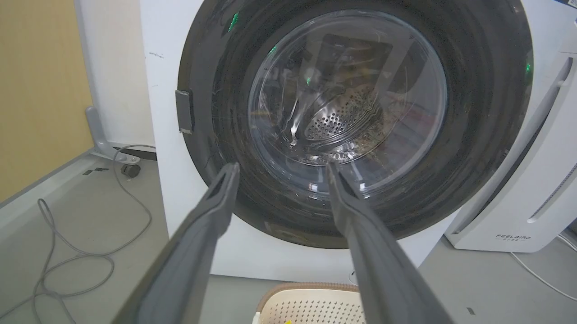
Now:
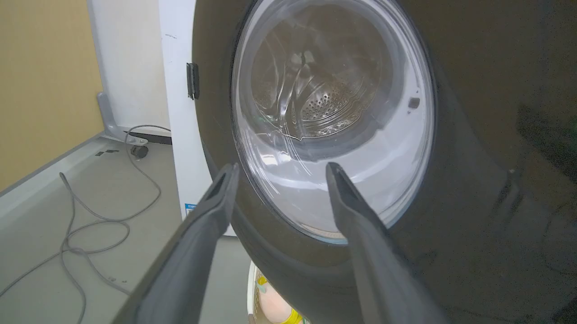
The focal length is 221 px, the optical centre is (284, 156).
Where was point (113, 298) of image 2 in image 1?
out of view
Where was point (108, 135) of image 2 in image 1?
[98, 152]
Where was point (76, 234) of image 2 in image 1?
[53, 272]
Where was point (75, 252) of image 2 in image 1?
[50, 295]
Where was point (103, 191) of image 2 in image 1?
[87, 218]
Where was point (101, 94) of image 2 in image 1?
[90, 109]
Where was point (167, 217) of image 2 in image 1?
[157, 251]
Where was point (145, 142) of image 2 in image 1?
[137, 160]
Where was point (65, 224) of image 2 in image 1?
[42, 258]
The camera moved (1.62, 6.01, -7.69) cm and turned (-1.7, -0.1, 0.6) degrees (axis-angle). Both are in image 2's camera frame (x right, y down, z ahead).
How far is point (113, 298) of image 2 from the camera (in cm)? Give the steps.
Same point in image 1: out of view, so can't triangulate
Estimated depth ≈ 49.2 cm
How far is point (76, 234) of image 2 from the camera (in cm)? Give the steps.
Same point in image 1: (53, 272)
Lens distortion: too large to triangulate
Estimated depth ≈ 61.5 cm
